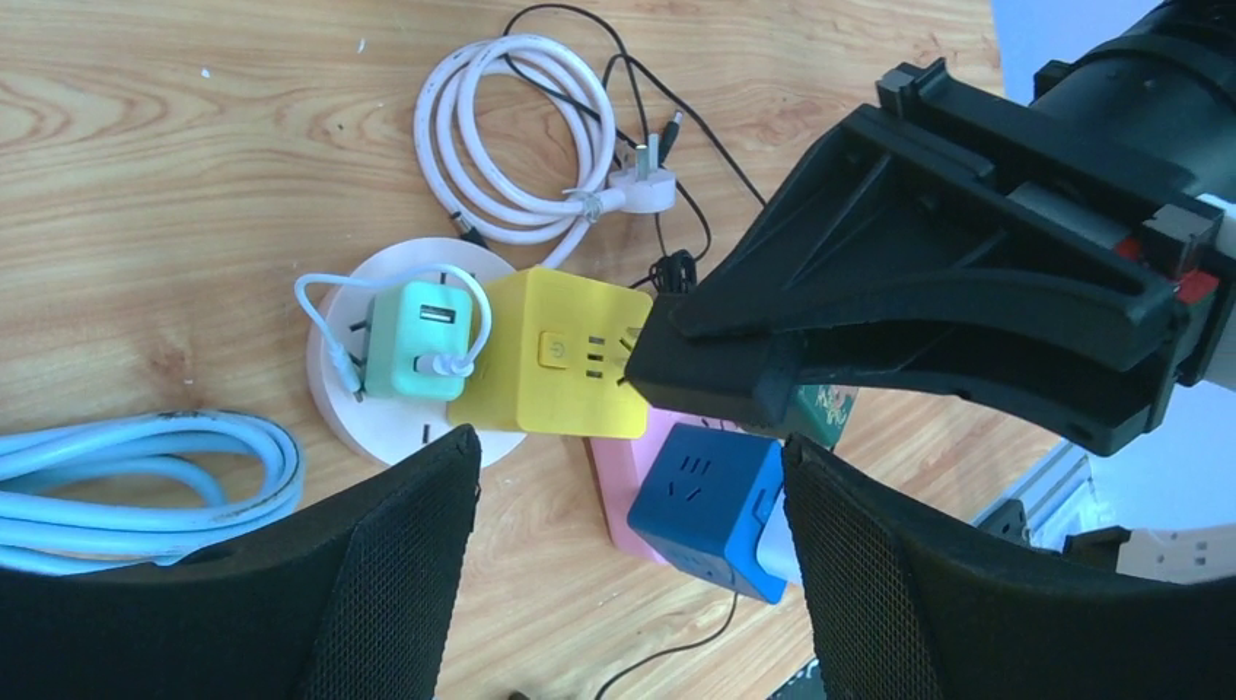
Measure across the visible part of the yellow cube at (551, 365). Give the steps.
Physical span ≈ 5.8 cm
Edge pixels: (546, 432), (558, 272)
Apparent span = sqrt((558 - 546)^2 + (432 - 272)^2) = 160 px
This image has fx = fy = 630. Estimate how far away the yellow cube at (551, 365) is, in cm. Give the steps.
Distance = focal length * physical span / apparent span = 630 * 5.8 / 160 = 22.8 cm
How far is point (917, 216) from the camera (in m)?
0.172
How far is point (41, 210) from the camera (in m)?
0.212
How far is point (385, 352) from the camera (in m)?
0.213
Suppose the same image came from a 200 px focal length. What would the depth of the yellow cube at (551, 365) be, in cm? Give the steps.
Distance = focal length * physical span / apparent span = 200 * 5.8 / 160 = 7.2 cm
